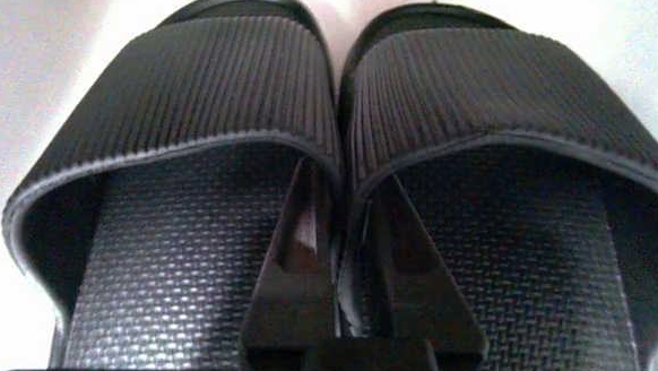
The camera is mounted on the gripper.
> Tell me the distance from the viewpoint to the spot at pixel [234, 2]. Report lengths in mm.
183 mm.
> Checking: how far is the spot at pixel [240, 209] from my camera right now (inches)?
5.2 in.
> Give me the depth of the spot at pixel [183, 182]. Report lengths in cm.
13.7 cm.
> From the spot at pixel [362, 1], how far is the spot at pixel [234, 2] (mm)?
75 mm.
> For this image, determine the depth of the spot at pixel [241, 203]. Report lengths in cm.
13.4 cm.
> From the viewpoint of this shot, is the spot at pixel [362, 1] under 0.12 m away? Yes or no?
No.
